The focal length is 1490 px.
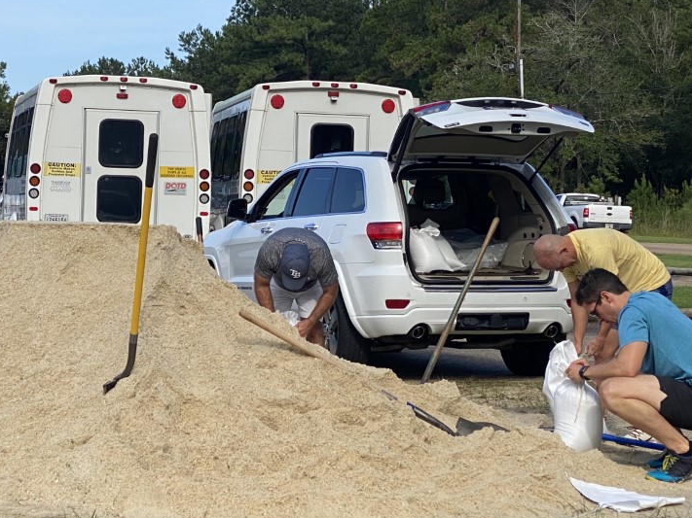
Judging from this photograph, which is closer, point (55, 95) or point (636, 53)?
point (55, 95)

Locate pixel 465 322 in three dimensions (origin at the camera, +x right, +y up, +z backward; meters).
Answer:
(0.96, -0.51, -11.91)

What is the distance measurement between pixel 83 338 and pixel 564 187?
60.7m

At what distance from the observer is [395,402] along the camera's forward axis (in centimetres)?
839

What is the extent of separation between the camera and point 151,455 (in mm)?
7246

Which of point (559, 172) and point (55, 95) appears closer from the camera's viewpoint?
point (55, 95)

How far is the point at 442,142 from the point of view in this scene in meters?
12.2

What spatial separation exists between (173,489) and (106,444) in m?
0.53

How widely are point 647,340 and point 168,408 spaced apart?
262 cm

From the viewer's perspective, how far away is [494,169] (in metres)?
12.7

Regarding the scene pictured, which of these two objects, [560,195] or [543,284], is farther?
[560,195]

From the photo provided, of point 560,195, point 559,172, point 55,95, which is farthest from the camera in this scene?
point 559,172

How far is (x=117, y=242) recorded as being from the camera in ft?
31.5

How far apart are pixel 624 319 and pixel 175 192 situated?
12293mm

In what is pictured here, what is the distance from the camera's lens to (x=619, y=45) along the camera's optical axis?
253 ft

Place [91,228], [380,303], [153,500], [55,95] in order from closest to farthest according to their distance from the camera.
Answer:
1. [153,500]
2. [91,228]
3. [380,303]
4. [55,95]

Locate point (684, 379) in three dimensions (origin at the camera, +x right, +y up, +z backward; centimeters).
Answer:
(185, -66, -816)

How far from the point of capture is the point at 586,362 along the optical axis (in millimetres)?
8498

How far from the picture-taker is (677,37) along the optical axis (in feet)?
244

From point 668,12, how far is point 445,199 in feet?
227

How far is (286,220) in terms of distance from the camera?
13503 millimetres

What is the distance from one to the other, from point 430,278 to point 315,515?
17.6 feet

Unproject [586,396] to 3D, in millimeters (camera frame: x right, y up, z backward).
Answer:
(1350, -771, -8398)
